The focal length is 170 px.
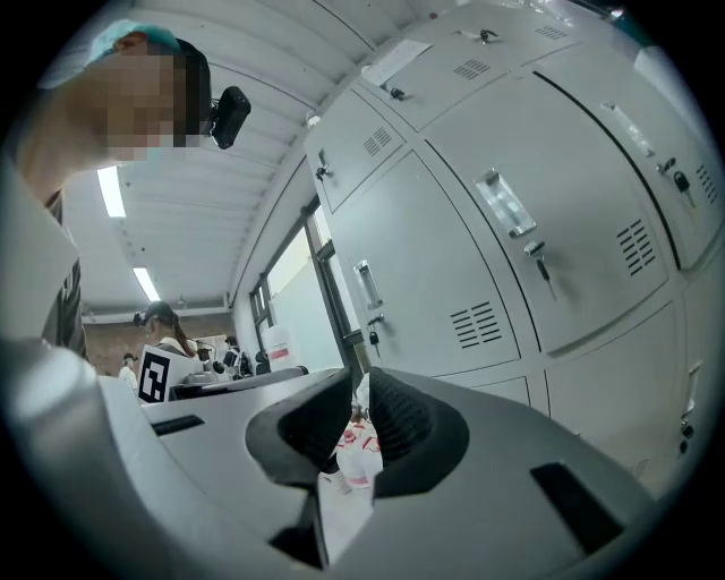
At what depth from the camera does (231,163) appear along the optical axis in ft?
3.422

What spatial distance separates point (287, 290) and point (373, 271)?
6.905 ft

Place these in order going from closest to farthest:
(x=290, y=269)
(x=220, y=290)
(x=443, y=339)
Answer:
(x=443, y=339) → (x=290, y=269) → (x=220, y=290)

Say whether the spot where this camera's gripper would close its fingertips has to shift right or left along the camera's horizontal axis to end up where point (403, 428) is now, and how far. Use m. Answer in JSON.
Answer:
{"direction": "right", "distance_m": 0.027}

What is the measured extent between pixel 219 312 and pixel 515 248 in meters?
4.691

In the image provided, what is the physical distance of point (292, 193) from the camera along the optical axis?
5.083 feet

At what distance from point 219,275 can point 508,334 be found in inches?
131.46

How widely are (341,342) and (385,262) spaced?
1.244 m

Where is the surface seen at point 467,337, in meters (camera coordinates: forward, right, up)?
(0.247, 0.168, -0.079)

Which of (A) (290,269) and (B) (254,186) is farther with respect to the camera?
(A) (290,269)

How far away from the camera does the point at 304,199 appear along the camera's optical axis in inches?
66.22

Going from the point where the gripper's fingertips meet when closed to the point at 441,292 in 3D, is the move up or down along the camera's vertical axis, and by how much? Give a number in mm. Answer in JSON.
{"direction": "up", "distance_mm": 45}

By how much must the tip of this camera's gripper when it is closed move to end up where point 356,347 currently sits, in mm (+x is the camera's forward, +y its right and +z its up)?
(1340, -51, -460)

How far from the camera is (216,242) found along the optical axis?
5.678 ft

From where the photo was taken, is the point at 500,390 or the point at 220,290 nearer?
the point at 500,390

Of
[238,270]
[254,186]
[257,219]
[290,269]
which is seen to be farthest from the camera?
[238,270]

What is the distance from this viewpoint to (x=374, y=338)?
333 mm

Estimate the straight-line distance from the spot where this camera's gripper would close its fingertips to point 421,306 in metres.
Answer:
0.222

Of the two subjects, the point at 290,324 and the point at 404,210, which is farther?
the point at 290,324

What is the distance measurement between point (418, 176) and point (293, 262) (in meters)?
2.036

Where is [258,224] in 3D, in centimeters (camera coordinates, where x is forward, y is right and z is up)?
(172.6, -118.9, 72.5)

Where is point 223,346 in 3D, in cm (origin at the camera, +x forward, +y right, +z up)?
(321.3, -320.4, -133.5)

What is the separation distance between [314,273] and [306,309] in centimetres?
44.1

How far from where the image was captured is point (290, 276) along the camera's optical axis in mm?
2132

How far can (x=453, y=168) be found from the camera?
23.8cm

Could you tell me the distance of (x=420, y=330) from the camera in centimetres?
30.0

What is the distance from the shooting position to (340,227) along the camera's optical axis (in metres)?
0.421
